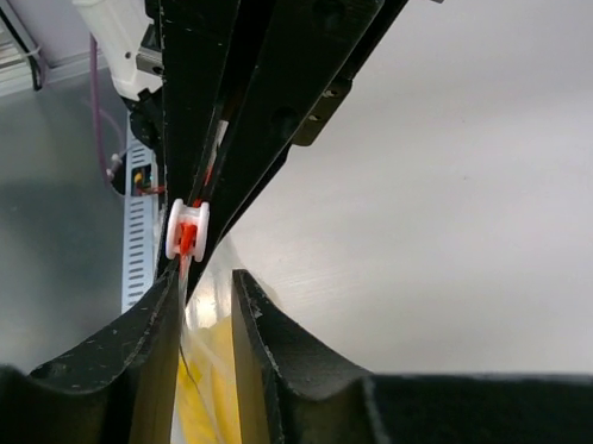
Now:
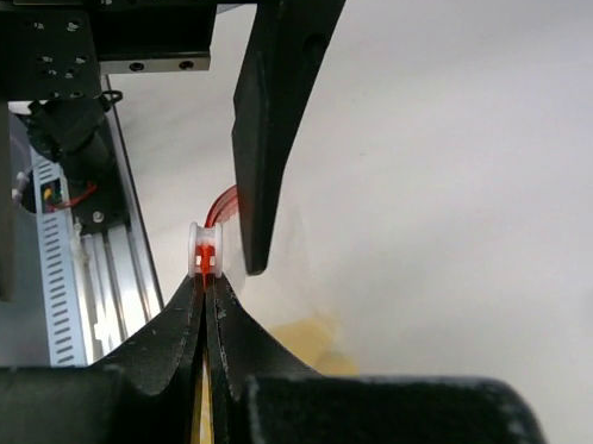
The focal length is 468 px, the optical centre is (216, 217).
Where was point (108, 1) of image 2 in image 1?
moved
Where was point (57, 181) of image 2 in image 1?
[148, 167]
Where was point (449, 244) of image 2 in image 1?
[557, 288]
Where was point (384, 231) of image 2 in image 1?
[481, 263]
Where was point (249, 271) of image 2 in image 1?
moved
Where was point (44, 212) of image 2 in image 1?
[132, 195]
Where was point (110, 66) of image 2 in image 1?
moved
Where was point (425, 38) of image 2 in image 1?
[555, 61]
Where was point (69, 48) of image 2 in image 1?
moved
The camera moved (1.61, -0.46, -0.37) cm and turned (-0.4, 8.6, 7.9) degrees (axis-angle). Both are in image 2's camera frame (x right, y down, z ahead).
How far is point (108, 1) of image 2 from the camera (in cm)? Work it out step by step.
In image 1: it moved, so can't triangulate
Depth by eye ≈ 15.6 cm
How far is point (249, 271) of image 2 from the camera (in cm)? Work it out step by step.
In image 1: it moved, so can't triangulate
Depth by eye ≈ 17.2 cm
